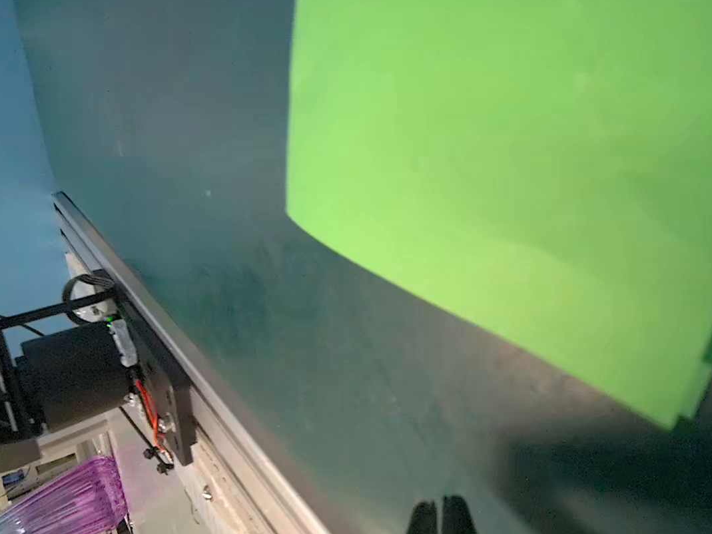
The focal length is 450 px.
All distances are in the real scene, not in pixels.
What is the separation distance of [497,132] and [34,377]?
345 mm

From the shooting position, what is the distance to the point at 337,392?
5.83 inches

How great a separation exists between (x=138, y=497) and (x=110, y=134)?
483 millimetres

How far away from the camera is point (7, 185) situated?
1.851 ft

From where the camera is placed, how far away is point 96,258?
1.459 ft

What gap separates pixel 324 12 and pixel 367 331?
7.5cm

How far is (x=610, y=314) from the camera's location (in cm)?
6.8

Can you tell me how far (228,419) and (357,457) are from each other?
0.122 m

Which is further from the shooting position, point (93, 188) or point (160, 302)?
point (93, 188)

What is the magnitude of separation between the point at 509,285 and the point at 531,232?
0.012m

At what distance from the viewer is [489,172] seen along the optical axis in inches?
3.13

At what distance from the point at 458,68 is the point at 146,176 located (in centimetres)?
22.2

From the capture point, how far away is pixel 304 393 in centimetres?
16.8

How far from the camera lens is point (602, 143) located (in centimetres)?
6.2

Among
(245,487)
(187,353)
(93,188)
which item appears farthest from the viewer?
(93,188)

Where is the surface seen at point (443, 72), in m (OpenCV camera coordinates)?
(0.017, -0.034, 0.082)

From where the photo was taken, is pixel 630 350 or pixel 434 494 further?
pixel 434 494

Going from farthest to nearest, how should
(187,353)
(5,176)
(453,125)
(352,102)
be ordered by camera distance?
(5,176) → (187,353) → (352,102) → (453,125)

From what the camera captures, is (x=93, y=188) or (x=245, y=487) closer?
(x=245, y=487)

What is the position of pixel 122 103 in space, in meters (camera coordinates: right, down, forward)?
(-0.121, -0.082, 0.265)

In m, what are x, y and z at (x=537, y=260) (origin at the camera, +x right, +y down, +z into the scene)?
(0.033, -0.001, 0.076)

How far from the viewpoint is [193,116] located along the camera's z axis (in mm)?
189

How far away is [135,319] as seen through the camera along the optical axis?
1.158 ft
